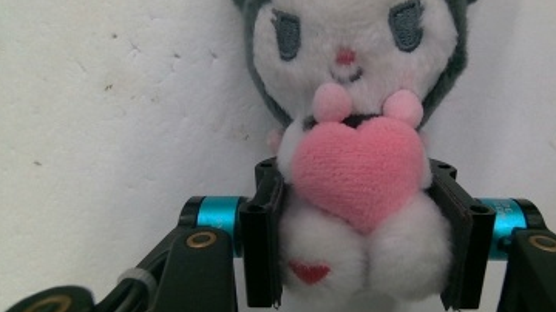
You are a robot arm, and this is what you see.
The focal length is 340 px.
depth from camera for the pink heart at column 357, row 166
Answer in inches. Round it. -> approximately 2 in
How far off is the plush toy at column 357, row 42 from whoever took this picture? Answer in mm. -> approximately 65 mm
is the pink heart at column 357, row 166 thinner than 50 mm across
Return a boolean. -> true
